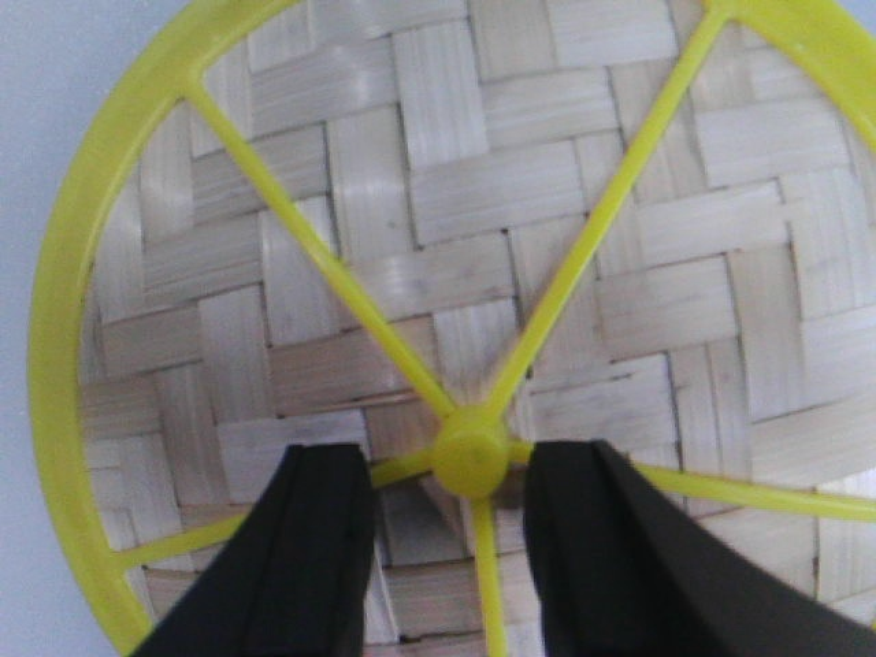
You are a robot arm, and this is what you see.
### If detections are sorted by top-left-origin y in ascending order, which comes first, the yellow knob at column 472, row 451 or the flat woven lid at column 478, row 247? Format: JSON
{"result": "the flat woven lid"}

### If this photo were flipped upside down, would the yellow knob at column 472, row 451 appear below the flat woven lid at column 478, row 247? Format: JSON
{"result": "no"}

